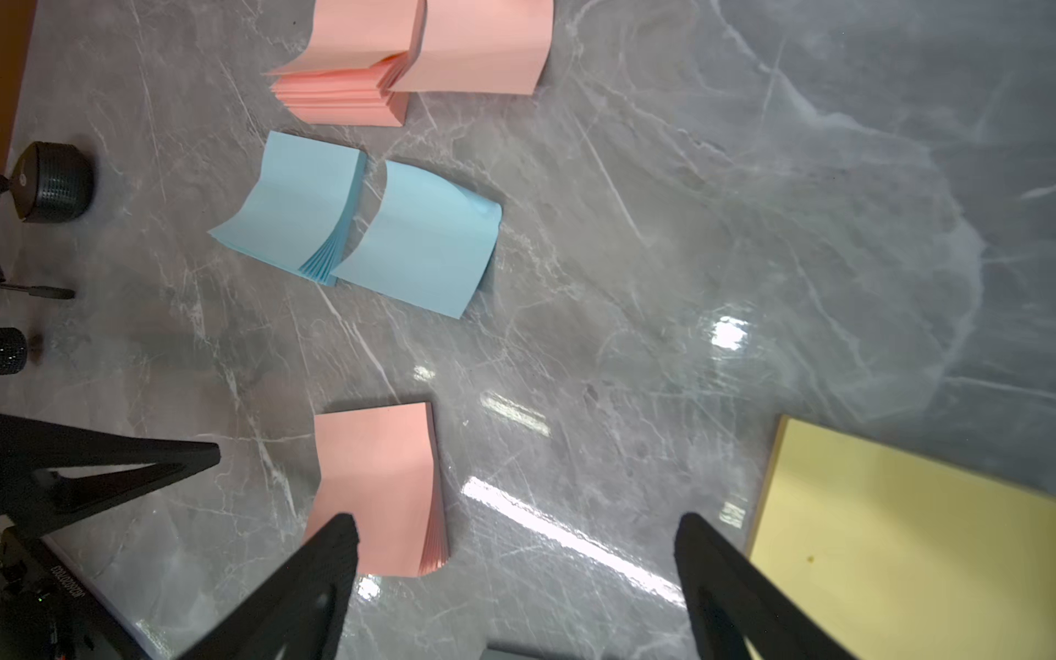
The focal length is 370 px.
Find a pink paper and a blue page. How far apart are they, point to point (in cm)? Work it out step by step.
Pink paper: pixel (375, 445), depth ≈ 20.7 cm
Blue page: pixel (419, 257), depth ≈ 19.6 cm
Offset across the image ≈ 10.0 cm
Depth offset = 20.7 - 19.6 = 1.1 cm
Total distance = √(offset across the image² + depth offset²) = √(10.0² + 1.1²) = 10.1 cm
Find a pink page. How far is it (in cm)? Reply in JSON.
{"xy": [485, 39], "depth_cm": 19.5}
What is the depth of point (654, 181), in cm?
16.6
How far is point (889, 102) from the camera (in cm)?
13.9
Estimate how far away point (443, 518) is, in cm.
19.3
